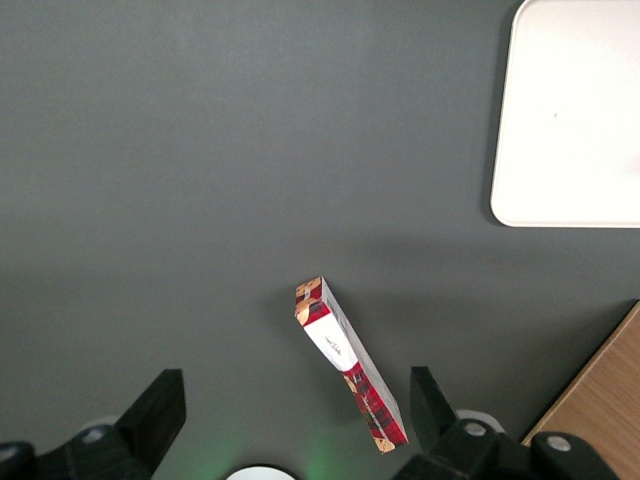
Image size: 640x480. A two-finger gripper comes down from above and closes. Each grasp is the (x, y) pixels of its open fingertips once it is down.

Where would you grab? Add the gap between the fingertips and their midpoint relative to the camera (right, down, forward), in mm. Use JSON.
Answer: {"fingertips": [[339, 376], [372, 360]], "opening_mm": 49, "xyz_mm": [42, 158, 498]}

